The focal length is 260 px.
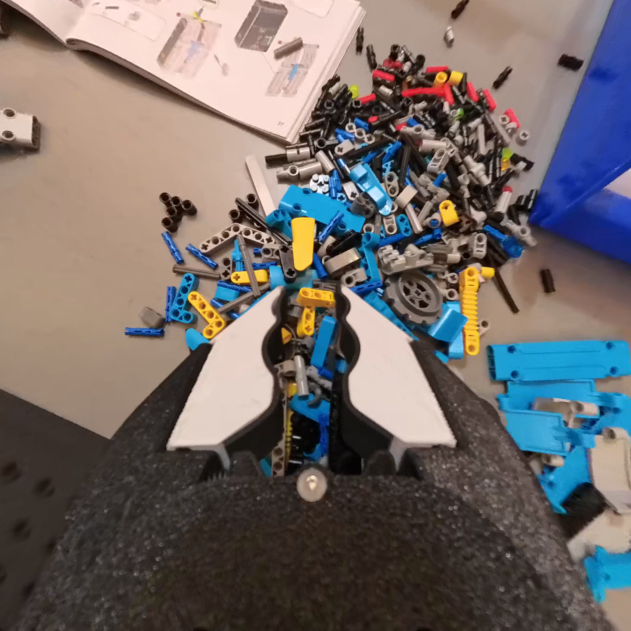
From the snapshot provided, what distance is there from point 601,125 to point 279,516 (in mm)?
243

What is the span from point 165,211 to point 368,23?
212 millimetres

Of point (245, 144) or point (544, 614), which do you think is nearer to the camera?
point (544, 614)

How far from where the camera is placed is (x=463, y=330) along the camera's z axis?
0.167 meters

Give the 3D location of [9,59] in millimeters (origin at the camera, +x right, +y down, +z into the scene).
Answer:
(-226, -189, 196)

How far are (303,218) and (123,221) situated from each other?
0.127 metres

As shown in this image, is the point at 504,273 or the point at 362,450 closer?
the point at 362,450

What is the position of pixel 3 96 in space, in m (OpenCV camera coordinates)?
(-0.227, -0.159, 0.193)

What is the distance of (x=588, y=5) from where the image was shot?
0.208 meters

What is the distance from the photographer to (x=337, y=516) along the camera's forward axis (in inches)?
1.85

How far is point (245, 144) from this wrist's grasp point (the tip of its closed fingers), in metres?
0.127

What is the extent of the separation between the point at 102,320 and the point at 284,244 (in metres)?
0.132

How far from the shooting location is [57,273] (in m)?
0.180

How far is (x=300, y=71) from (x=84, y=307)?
0.227 metres

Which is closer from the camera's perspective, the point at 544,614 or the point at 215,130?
the point at 544,614

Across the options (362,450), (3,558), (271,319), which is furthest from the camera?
(3,558)

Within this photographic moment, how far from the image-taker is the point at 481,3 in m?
0.207

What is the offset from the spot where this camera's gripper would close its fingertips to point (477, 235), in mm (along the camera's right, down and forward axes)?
(107, -37, 21)

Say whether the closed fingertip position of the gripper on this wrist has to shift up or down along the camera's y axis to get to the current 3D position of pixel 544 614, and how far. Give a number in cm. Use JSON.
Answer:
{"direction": "down", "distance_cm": 5.7}

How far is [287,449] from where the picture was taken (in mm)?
158

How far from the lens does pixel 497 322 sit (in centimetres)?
18.1

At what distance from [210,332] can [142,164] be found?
13.2cm

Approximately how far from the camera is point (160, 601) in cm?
3.8

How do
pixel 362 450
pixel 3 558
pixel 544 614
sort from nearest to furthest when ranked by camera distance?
pixel 544 614, pixel 362 450, pixel 3 558

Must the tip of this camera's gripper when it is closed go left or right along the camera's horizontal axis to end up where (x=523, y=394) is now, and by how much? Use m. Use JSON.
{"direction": "right", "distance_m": 0.136}

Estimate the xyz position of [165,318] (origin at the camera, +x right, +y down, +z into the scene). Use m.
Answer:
(-0.100, 0.002, 0.176)

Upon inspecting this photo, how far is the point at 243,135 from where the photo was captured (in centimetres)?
19.3
